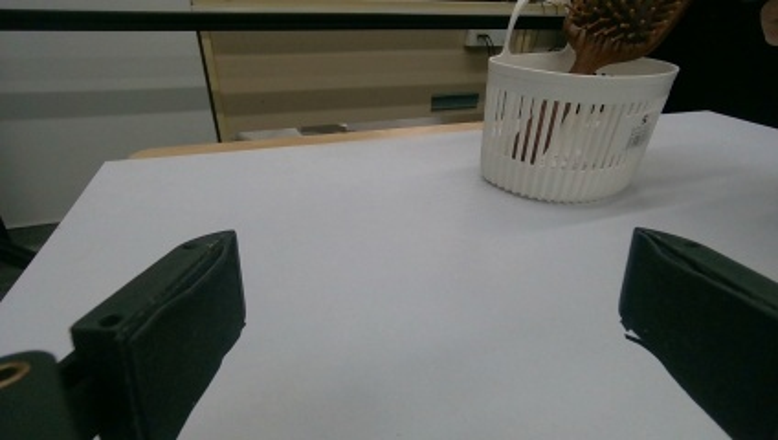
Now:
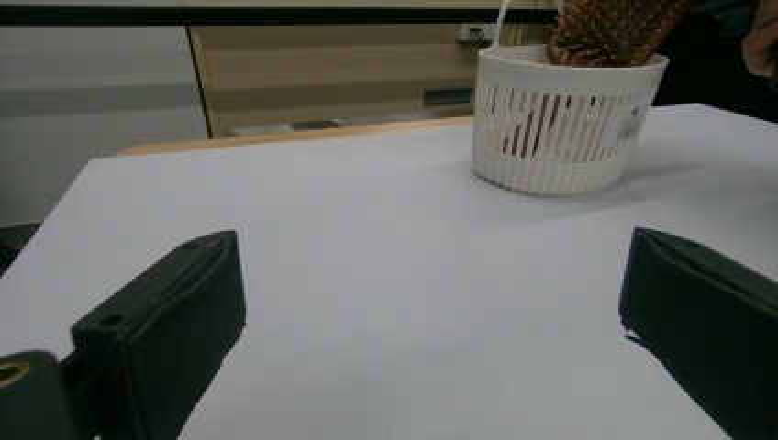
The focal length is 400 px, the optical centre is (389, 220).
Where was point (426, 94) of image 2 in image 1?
[433, 99]
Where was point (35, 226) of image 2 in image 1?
[51, 226]
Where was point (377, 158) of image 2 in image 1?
[385, 163]
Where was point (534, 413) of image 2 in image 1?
[544, 420]
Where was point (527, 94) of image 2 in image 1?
[536, 101]
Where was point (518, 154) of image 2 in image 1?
[527, 161]
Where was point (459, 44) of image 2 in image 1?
[466, 50]
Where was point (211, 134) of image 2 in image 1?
[220, 138]
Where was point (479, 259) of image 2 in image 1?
[488, 265]
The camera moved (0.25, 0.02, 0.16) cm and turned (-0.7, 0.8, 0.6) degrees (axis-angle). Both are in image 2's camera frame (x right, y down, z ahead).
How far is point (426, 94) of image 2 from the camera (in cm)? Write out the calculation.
In image 1: (433, 99)
Lens distortion: small
Without the rotation = (433, 99) rotated by (0.7, -0.8, -0.6) degrees = (426, 93)
Parallax in y = 93 - 94 = -1 px, too small to triangulate
Depth ~ 158.1 cm
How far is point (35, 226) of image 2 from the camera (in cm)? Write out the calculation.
In image 1: (51, 226)
Lens distortion: small
Without the rotation = (51, 226) rotated by (0.7, -0.8, -0.6) degrees = (41, 225)
Parallax in x = 41 - 35 = 6 px, too small to triangulate
Depth ~ 125.1 cm
